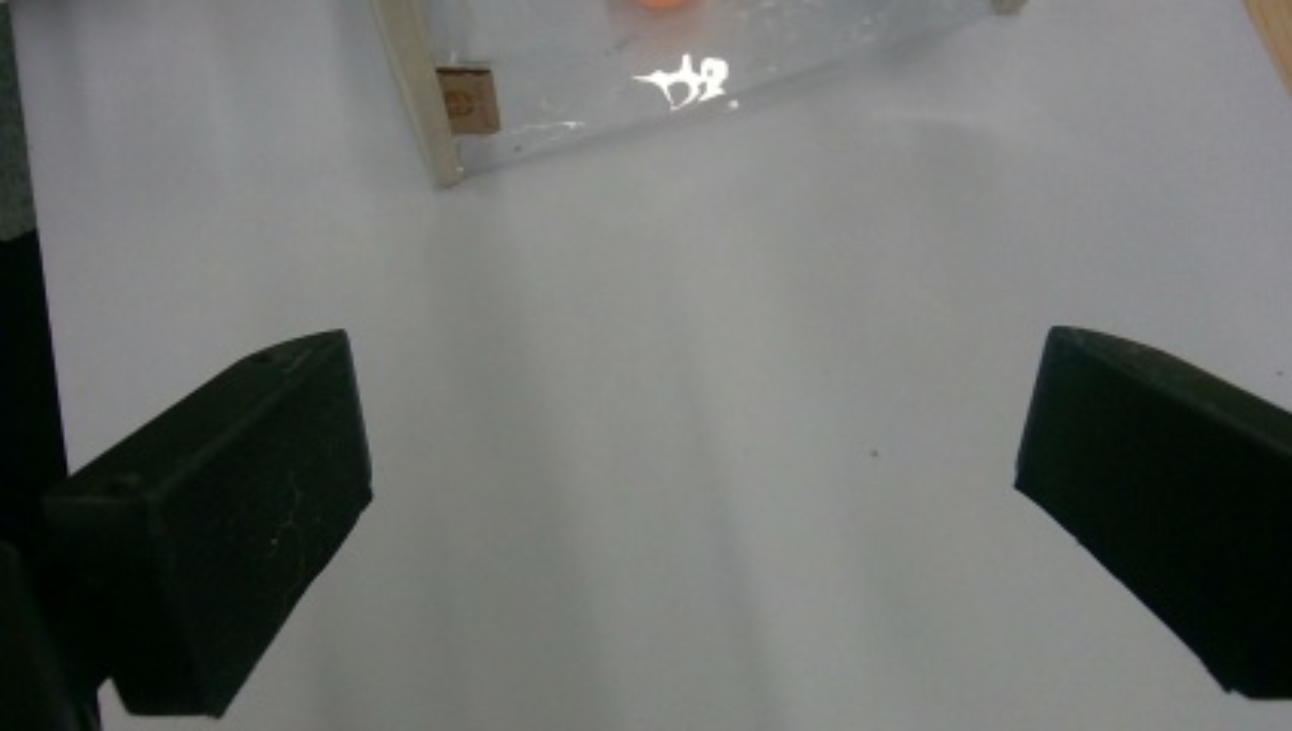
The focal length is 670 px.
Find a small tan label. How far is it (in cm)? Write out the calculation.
Pixel: (464, 83)
Opposite edges: (446, 100), (495, 100)
Size in pixels = 495 − 446 = 49 px
Real size ≈ 1.6 cm
Depth = focal length × real size / size in pixels = 670 × 1.6 / 49 = 21.9 cm
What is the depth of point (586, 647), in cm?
23.3
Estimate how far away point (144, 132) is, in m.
0.270
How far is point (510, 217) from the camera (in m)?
0.261
